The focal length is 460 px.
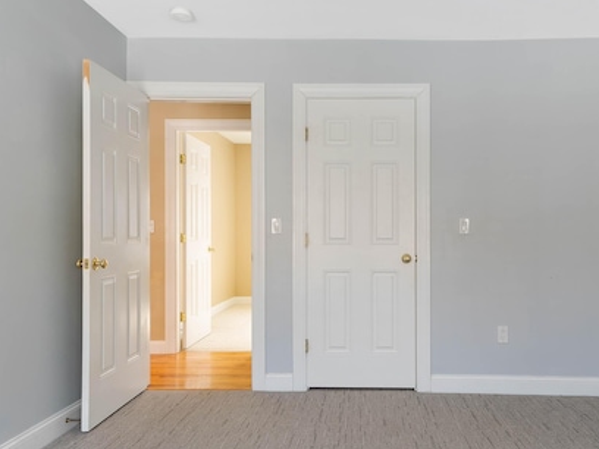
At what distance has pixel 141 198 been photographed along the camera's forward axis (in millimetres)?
3304

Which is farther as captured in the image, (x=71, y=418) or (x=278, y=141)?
(x=278, y=141)

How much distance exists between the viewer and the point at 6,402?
2338 mm

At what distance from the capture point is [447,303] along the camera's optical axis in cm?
310

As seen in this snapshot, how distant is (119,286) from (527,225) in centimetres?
268

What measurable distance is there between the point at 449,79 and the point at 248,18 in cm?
139

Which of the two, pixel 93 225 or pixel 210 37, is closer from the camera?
pixel 93 225

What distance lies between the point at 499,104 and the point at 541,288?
51.3 inches

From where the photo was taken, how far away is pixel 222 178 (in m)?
6.93

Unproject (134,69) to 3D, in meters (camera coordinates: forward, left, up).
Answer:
(3.46, 1.12, 1.08)

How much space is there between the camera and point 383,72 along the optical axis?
10.5ft

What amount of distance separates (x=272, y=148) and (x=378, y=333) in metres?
1.50

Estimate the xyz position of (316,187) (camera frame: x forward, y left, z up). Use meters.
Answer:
(3.29, -0.13, 0.26)

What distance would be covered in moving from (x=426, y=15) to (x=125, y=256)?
240 centimetres

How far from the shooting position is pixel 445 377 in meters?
3.07

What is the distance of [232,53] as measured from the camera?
3359mm

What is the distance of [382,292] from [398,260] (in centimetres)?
26

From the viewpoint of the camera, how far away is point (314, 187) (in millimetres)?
3295

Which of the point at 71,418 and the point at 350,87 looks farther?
the point at 350,87

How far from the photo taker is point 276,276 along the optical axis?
3.28m

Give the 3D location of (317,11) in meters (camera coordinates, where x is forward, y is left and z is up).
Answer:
(2.87, -0.13, 1.30)
